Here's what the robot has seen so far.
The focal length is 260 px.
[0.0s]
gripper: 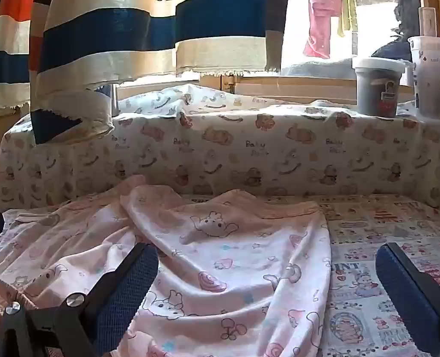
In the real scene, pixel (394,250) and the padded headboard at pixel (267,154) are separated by 342 millimeters, point to point.
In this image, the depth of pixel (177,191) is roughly 464 millimeters.
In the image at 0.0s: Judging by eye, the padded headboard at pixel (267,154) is 419 millimeters from the camera.
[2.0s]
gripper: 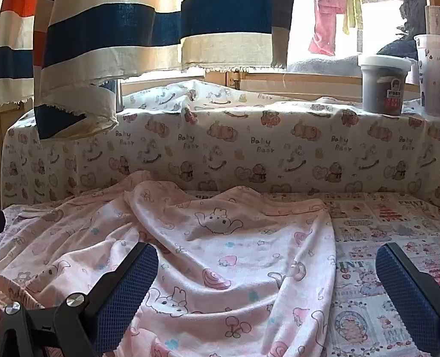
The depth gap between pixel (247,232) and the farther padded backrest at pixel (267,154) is 95 millimeters.
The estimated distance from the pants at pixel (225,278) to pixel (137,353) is 117 millimeters.
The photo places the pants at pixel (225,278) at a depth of 242 millimeters.
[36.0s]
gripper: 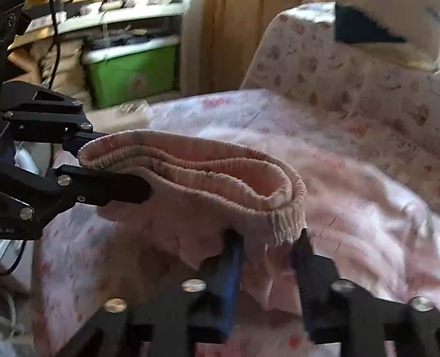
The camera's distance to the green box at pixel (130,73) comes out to 1070 millimeters.
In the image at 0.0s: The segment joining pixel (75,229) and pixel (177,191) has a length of 191 millimeters.
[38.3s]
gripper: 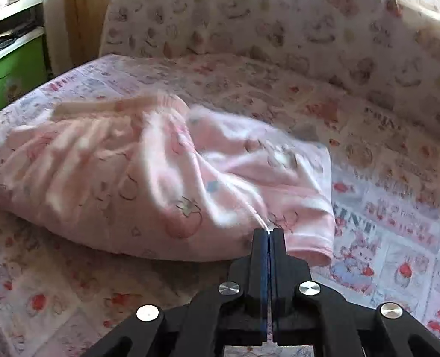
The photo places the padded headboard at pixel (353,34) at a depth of 248 millimeters.
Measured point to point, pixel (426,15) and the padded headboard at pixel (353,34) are 96 millimeters apart.
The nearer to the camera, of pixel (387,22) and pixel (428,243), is pixel (428,243).
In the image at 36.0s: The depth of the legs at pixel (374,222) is 173 millimeters.
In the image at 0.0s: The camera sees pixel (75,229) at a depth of 343 millimeters.
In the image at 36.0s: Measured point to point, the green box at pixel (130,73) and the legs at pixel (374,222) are 1154 millimeters apart.
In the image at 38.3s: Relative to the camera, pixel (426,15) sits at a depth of 173 millimeters.
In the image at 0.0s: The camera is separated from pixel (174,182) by 460 millimeters.
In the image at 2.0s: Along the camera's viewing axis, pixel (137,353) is 149 millimeters out.
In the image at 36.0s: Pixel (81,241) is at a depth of 207 millimeters.
